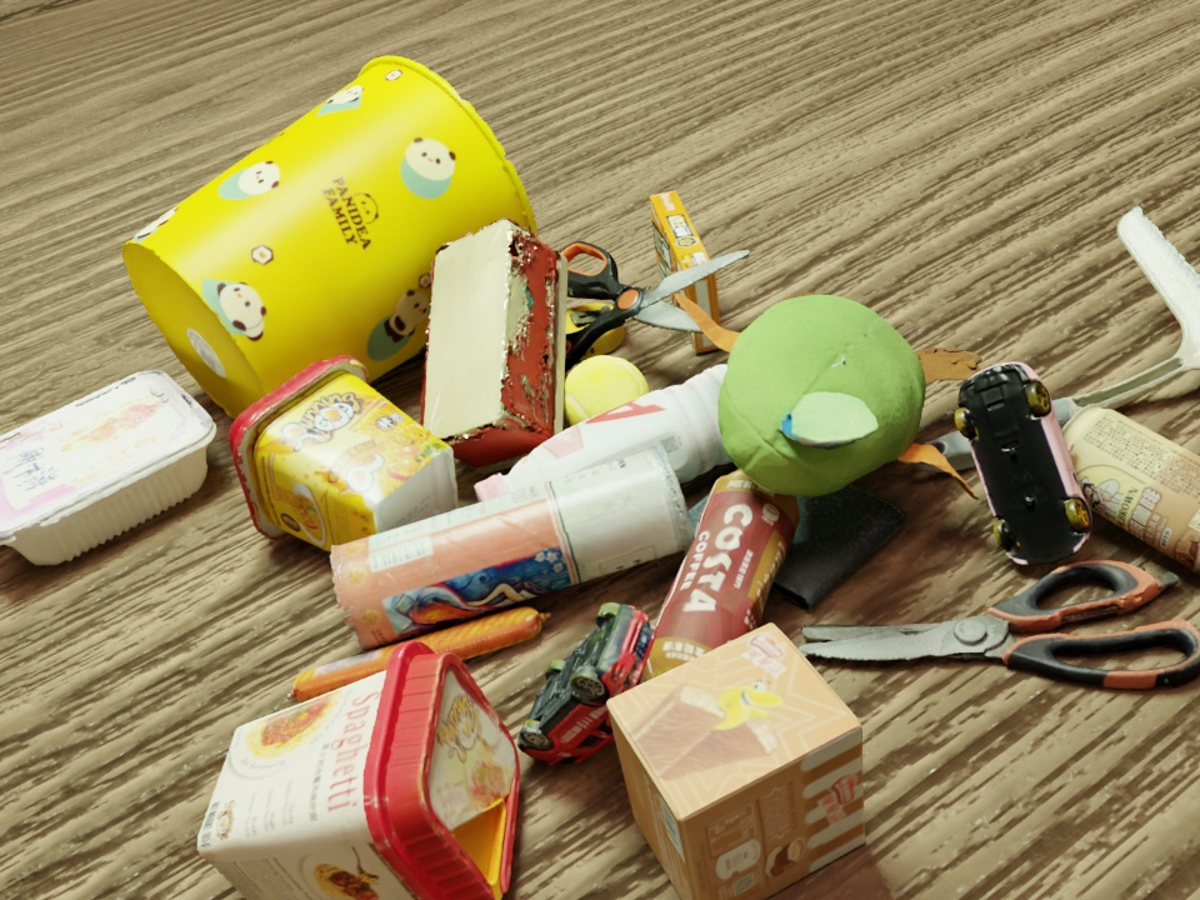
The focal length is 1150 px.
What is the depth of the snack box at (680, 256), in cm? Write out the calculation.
Opposite edges: (665, 191), (711, 352)
Real size across the view ≈ 14.0 cm
Size in pixels = √((711 − 665)² + (352 − 191)²) = 167 px
Depth = focal length × real size ÷ size in pixels = 1150 × 14.0 ÷ 167 = 96.4 cm
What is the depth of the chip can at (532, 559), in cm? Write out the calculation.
Opposite edges: (338, 604), (684, 495)
Real size across the view ≈ 22.5 cm
Size in pixels = √((684 − 338)² + (604 − 495)²) = 363 px
Depth = focal length × real size ÷ size in pixels = 1150 × 22.5 ÷ 363 = 71.3 cm
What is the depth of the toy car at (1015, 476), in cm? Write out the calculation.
Opposite edges: (988, 367), (1060, 562)
Real size across the view ≈ 12.4 cm
Size in pixels = √((1060 − 988)² + (562 − 367)²) = 208 px
Depth = focal length × real size ÷ size in pixels = 1150 × 12.4 ÷ 208 = 68.6 cm
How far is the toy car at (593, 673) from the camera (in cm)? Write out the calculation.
Opposite edges: (626, 604), (549, 764)
Real size across the view ≈ 9.2 cm
Size in pixels = √((626 − 549)² + (764 − 604)²) = 178 px
Depth = focal length × real size ÷ size in pixels = 1150 × 9.2 ÷ 178 = 59.4 cm
